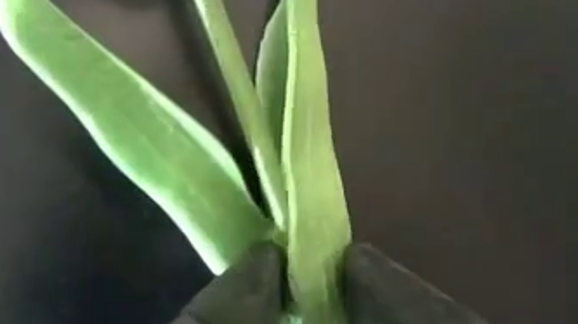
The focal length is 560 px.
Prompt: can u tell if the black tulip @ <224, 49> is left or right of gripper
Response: left

